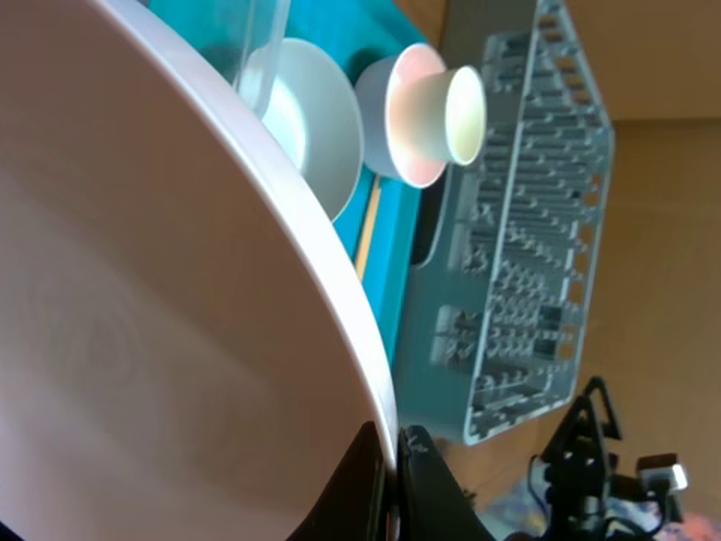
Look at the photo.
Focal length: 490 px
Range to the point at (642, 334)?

39.6 in

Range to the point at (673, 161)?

39.6 in

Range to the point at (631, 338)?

40.0 in

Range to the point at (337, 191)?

13.9 in

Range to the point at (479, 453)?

30.8 in

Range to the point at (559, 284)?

33.9 in

